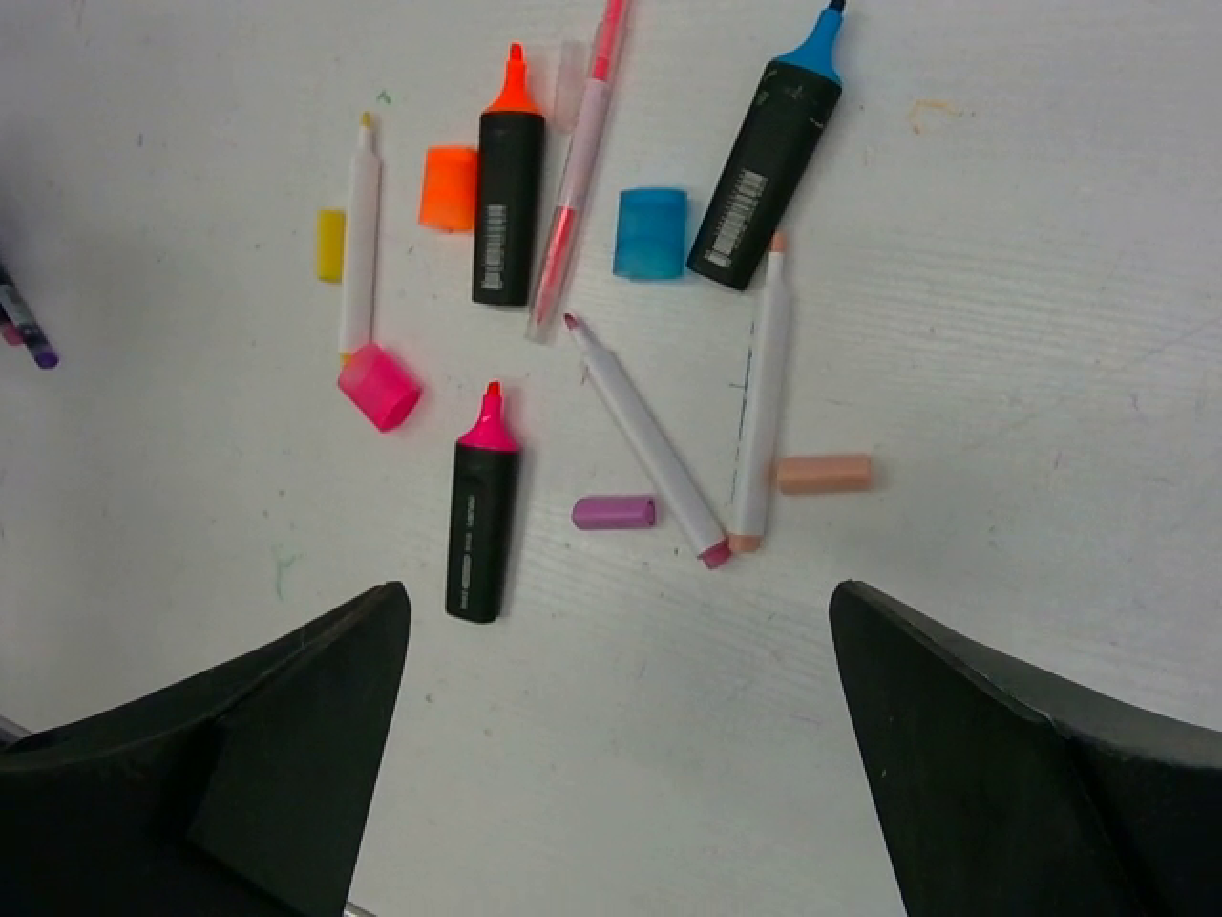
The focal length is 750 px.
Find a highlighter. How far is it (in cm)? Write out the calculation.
Pixel: (799, 90)
Endpoints: (743, 125), (811, 155)
Apparent span = sqrt((811 - 743)^2 + (155 - 125)^2) = 74 px
Physical span: about 2.5 cm
Distance = focal length * physical span / apparent span = 750 * 2.5 / 74 = 25.3 cm
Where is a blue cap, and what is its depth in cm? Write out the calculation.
Pixel: (652, 237)
Endpoints: (649, 280), (653, 189)
Apparent span = sqrt((653 - 649)^2 + (280 - 189)^2) = 91 px
Physical span: about 3.2 cm
Distance = focal length * physical span / apparent span = 750 * 3.2 / 91 = 26.4 cm
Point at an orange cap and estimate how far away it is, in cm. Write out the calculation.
Pixel: (451, 167)
Endpoints: (447, 148), (447, 230)
Apparent span = 230 - 148 = 82 px
Physical span: about 3.2 cm
Distance = focal length * physical span / apparent span = 750 * 3.2 / 82 = 29.3 cm
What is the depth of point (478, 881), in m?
0.329
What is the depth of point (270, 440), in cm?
36.3
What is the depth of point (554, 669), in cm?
30.9
